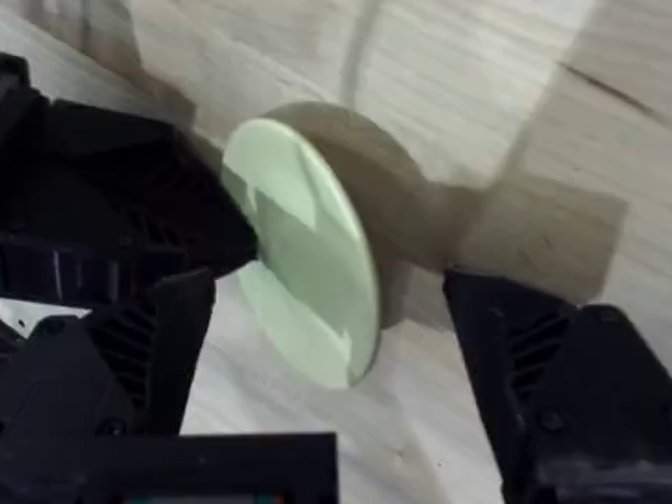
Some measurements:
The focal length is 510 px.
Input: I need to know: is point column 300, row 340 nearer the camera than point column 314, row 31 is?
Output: No.
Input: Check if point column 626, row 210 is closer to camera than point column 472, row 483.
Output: Yes.
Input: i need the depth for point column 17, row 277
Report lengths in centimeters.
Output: 18.5 cm.
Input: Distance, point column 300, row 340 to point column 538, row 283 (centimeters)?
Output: 10.3 cm.
